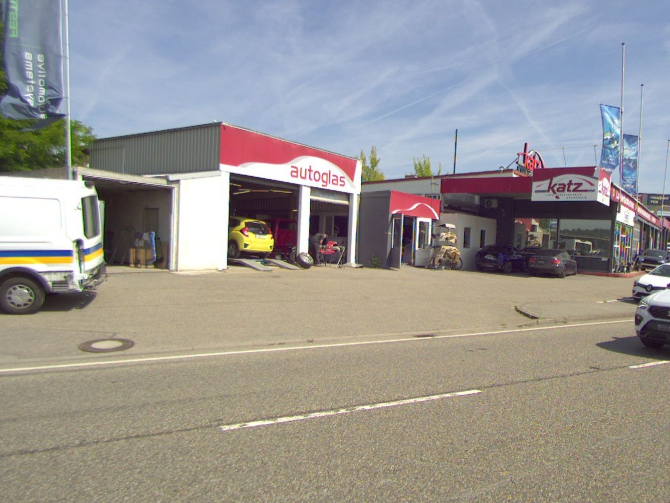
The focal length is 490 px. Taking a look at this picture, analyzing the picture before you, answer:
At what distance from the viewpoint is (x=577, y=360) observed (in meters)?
7.19

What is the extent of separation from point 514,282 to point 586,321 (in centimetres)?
747

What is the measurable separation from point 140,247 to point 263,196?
452 inches

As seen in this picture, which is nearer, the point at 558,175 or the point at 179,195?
the point at 179,195

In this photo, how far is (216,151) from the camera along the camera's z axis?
17272 mm

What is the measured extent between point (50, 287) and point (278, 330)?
4.55m

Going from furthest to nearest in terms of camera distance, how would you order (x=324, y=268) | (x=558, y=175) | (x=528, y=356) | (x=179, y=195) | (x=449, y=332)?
(x=558, y=175) → (x=324, y=268) → (x=179, y=195) → (x=449, y=332) → (x=528, y=356)

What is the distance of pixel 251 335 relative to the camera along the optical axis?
9.15 metres

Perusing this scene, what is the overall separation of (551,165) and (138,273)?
18.2 meters

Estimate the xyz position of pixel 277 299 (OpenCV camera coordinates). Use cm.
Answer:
(-138, 113, 1239)

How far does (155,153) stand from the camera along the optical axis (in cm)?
1963

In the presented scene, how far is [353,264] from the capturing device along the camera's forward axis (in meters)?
21.9

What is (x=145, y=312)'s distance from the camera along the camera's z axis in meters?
10.3

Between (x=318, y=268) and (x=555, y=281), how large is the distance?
33.1 ft

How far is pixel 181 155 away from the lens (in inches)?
735

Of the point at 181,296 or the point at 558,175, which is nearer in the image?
the point at 181,296

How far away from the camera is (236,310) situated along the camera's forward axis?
10.9 m

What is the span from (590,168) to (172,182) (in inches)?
690

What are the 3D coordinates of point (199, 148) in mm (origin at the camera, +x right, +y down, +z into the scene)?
(-4680, -3452, 17981)

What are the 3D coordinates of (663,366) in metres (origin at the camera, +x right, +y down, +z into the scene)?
(4.80, 1.61, 6.68)

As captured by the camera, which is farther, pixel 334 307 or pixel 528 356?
pixel 334 307

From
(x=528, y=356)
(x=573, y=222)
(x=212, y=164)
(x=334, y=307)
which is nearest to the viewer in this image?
(x=528, y=356)

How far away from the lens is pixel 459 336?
9345 millimetres
